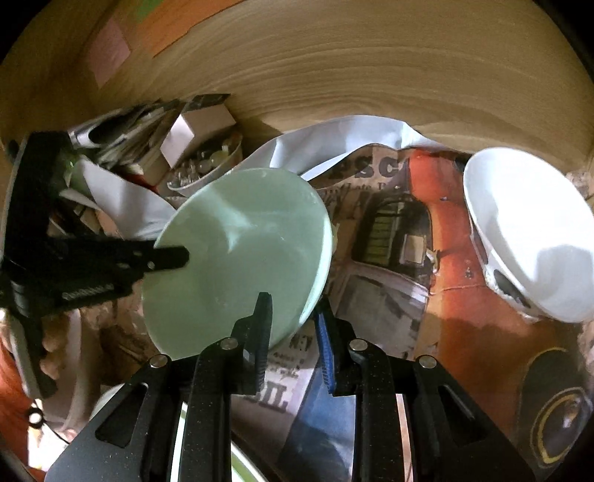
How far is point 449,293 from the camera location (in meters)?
0.12

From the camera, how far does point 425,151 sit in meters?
0.19

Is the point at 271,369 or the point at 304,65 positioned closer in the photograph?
the point at 271,369

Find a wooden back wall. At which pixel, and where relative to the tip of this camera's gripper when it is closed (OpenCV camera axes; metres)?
[334, 74], offset (0.041, -0.196, 0.036)

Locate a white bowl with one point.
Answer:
(526, 233)

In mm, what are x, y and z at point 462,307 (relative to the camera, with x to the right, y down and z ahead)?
(110, 38, 112)

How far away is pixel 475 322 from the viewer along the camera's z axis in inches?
4.05

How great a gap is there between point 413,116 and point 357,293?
0.561 feet

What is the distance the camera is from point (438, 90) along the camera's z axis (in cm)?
13.2

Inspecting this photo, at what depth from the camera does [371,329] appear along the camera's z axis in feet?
0.42

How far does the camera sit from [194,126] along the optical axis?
0.20 m

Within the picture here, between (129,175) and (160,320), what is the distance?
21.3 cm

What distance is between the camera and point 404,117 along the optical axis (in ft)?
0.57

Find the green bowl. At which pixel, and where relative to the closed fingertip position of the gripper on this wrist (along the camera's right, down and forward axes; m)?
[237,259], offset (-0.043, -0.026, 0.052)

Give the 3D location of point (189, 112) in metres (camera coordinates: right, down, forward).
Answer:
(-0.107, -0.143, 0.198)

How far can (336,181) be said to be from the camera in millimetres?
211

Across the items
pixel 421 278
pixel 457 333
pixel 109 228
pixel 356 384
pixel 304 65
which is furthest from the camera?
pixel 109 228

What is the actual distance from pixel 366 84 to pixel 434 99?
6.4cm

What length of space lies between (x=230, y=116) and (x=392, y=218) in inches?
8.61

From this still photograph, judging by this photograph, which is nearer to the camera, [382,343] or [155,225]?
[382,343]
